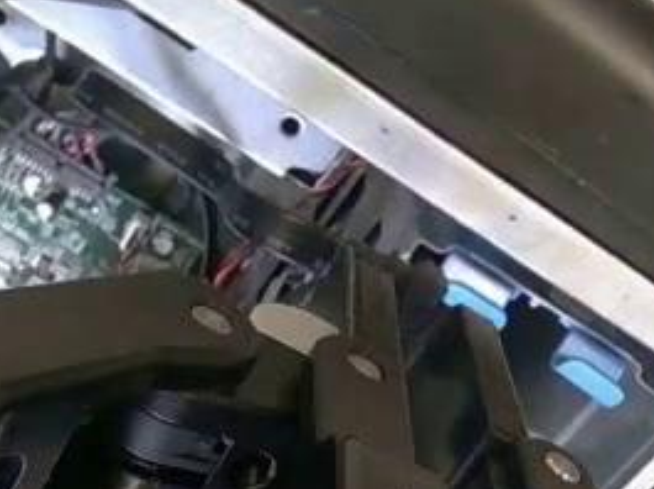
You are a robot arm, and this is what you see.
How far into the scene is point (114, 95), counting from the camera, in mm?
327
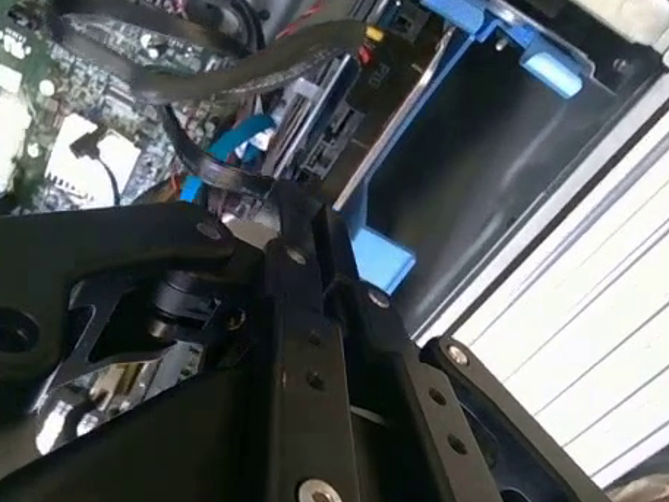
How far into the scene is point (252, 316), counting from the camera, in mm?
103
